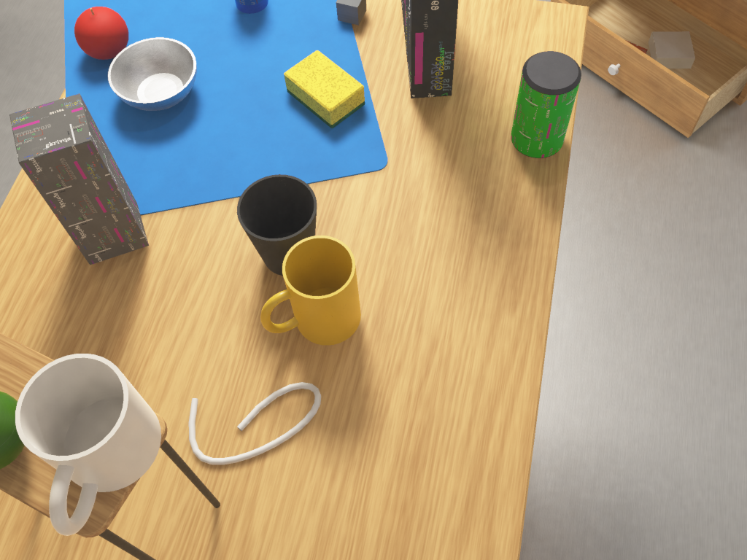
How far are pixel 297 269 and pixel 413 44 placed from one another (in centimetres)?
32.4

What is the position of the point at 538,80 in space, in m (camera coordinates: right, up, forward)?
(0.185, 0.223, 0.881)

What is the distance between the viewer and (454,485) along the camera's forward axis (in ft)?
2.581

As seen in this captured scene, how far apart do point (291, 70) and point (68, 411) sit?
0.600 meters

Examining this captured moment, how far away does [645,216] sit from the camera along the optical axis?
1.905 metres

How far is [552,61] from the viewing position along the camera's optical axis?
89.4 cm

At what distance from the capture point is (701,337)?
5.728 ft

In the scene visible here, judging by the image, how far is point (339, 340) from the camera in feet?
2.824

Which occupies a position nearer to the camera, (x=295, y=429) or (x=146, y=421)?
(x=146, y=421)

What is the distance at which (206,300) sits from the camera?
2.951 ft

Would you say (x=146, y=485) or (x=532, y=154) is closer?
(x=146, y=485)

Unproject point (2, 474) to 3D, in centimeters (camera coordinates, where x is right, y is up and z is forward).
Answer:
(-25.8, -13.5, 54.8)

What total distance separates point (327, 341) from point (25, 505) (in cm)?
34.7

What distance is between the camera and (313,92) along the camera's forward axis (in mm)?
997

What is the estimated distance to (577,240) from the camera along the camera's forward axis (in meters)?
1.881

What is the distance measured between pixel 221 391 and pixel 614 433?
106.4 centimetres
